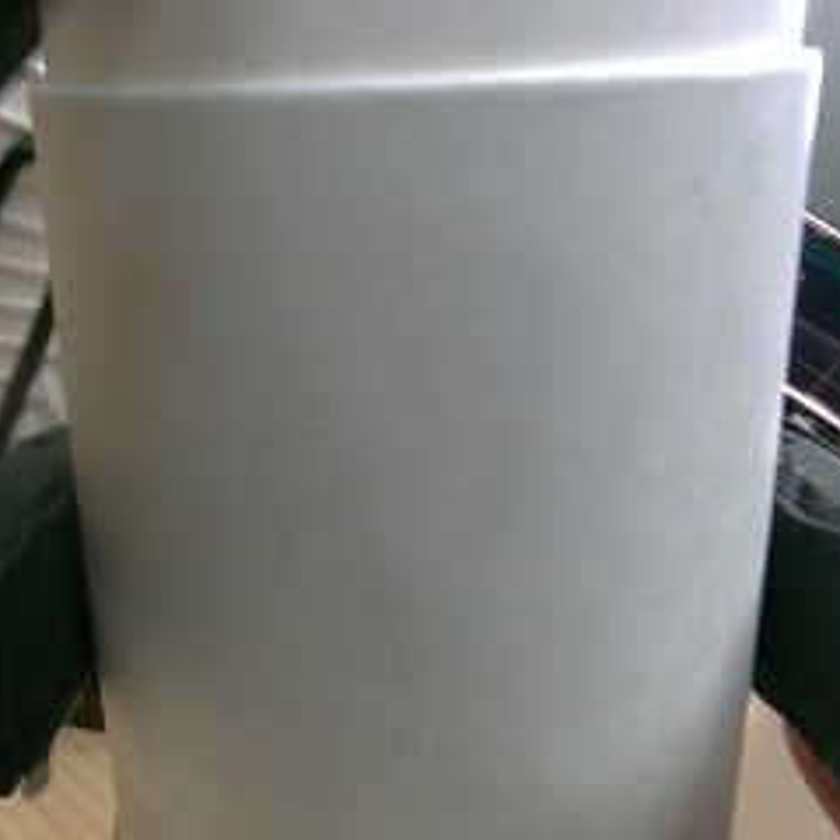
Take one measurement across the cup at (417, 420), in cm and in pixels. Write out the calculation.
Actual span ≈ 6.0 cm
Edges: (71, 420), (778, 420)
Apparent span = 778 − 71 = 707 px
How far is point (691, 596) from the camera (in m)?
0.062
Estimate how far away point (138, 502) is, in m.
0.061
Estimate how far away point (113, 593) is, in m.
0.068
